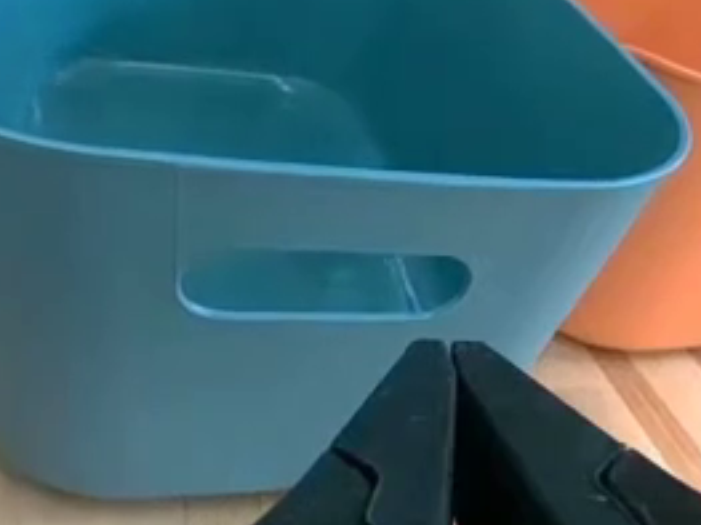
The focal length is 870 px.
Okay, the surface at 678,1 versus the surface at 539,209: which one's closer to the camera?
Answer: The surface at 539,209
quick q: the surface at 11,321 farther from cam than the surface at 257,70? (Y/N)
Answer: N
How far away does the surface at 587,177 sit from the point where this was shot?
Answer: About 24.3 cm
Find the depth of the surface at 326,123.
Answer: About 40.8 cm
